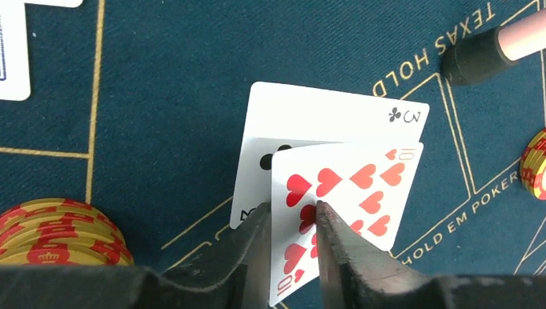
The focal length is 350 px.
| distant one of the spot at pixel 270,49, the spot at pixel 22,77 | the spot at pixel 270,49 |
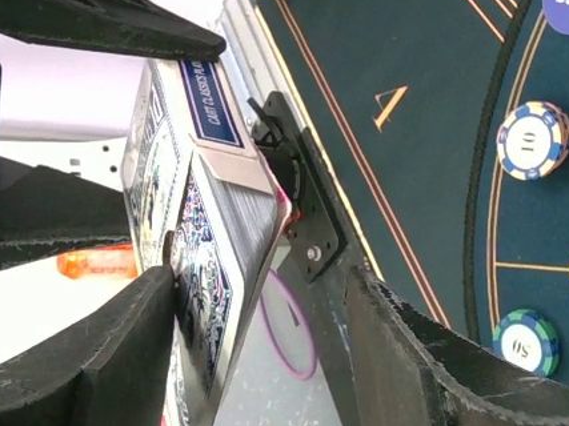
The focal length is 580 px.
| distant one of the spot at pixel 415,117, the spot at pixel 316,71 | the spot at pixel 316,71 |
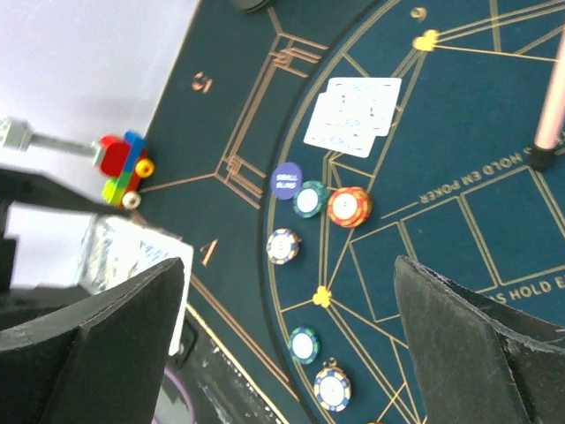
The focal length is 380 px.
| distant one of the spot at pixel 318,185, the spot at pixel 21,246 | the spot at pixel 21,246 |
